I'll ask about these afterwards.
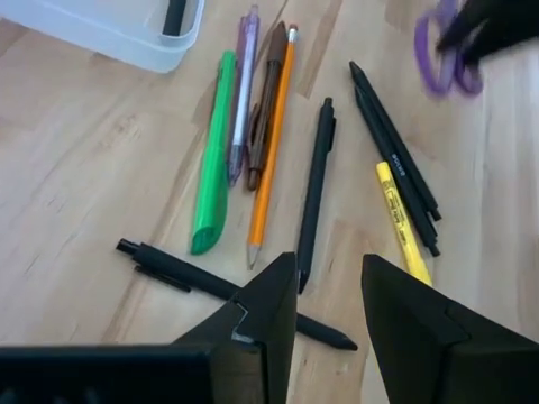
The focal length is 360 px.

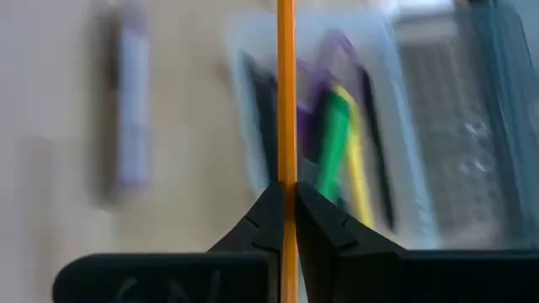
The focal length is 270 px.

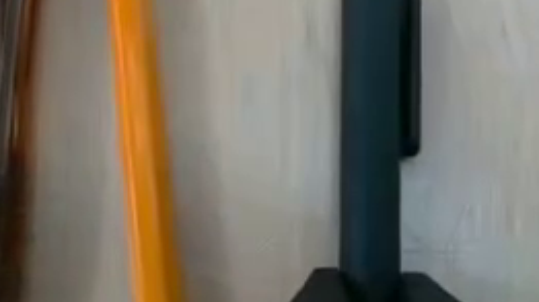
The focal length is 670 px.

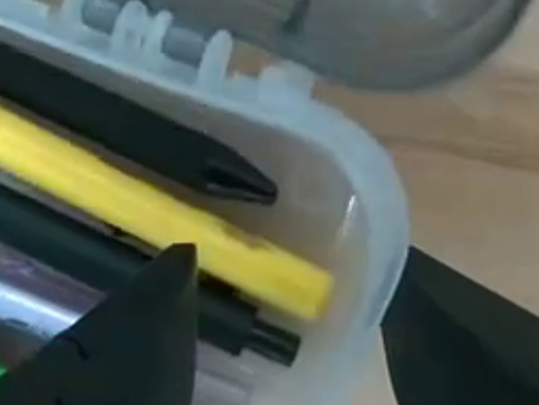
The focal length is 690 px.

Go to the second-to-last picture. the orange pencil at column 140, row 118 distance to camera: 11.1 cm
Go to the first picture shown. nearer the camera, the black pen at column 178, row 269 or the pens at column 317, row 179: the black pen
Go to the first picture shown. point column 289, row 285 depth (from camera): 8.4 cm
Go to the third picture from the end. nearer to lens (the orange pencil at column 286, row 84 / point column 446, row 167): the orange pencil at column 286, row 84
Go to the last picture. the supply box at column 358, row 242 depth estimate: 12.6 cm
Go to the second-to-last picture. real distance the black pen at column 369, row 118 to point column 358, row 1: 2.0 cm
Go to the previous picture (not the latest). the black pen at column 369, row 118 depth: 10.8 cm
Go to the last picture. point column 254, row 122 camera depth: 12.2 cm
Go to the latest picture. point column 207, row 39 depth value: 11.7 cm
